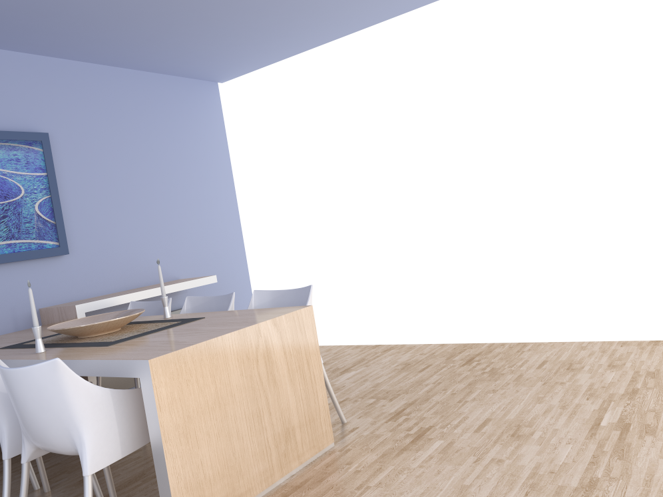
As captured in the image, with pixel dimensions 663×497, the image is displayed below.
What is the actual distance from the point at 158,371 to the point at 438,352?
2.85 meters

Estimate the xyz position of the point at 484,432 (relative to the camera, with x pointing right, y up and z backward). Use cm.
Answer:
(74, -88, -283)

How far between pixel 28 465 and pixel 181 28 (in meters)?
3.18

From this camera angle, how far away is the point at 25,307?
411cm

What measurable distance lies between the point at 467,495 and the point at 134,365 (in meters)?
1.35

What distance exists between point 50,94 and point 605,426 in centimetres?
427

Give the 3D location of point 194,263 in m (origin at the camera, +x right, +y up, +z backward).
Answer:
(-1.25, -0.13, -5.41)

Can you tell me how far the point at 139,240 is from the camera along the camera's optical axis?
4.94 meters

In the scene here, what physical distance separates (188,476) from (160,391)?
347 millimetres

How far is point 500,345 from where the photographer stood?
4.48 m

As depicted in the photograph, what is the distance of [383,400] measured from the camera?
3.59 m

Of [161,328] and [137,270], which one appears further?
[137,270]

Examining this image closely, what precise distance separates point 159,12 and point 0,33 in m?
1.05

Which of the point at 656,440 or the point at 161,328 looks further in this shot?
the point at 161,328

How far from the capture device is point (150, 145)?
5.15m

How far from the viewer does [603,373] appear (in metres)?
3.44

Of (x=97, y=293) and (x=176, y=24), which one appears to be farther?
(x=97, y=293)

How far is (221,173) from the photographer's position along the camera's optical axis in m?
5.82

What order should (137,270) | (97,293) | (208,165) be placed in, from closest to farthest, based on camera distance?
(97,293)
(137,270)
(208,165)

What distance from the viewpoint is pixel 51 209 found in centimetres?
427

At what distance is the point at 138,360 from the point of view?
216 cm

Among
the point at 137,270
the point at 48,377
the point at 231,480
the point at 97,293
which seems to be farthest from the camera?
the point at 137,270

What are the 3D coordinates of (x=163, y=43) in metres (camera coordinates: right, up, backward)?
(-1.30, 1.59, -4.56)
